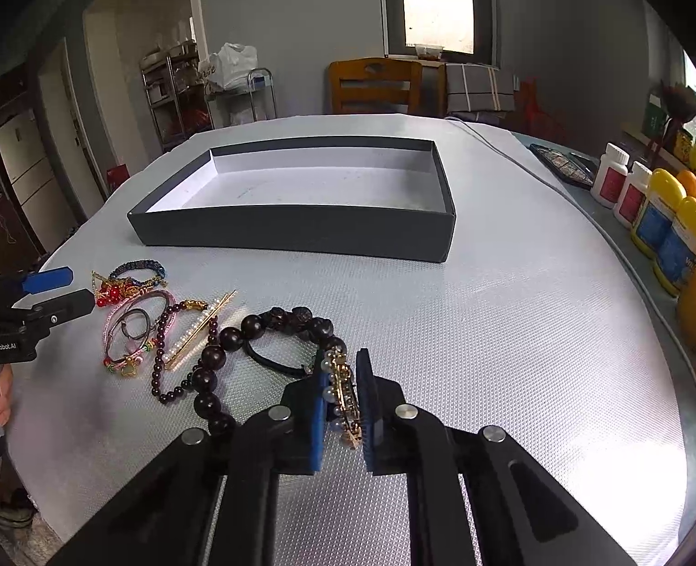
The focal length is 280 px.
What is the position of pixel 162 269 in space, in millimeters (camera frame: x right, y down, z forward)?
(-157, -12, 201)

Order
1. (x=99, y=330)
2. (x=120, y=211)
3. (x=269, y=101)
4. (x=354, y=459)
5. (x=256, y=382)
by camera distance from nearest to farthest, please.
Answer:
(x=354, y=459) < (x=256, y=382) < (x=99, y=330) < (x=120, y=211) < (x=269, y=101)

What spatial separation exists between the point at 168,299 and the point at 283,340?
0.331ft

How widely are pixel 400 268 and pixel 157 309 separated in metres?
0.182

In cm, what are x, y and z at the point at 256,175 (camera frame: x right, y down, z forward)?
(-11.3, -13.6, 32.2)

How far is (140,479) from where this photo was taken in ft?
0.138

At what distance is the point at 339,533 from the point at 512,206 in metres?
0.308

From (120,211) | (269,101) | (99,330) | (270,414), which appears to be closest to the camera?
(270,414)

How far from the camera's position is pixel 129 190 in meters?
0.385

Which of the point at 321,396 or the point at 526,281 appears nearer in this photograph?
the point at 321,396

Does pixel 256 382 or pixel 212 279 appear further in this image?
pixel 212 279

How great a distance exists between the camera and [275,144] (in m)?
0.310

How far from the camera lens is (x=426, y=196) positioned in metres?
0.259

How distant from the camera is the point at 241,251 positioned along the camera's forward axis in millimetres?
215

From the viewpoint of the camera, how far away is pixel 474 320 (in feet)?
0.516

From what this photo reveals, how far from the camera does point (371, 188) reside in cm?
27.2

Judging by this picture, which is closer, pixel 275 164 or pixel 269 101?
pixel 275 164

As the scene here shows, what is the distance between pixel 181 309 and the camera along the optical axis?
17.3cm

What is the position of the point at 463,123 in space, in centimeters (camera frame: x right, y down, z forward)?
(24.8, -34.0, 49.5)

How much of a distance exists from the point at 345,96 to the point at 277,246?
1185 mm

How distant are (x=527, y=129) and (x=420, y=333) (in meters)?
1.163

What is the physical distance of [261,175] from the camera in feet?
1.045

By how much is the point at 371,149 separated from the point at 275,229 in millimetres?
172
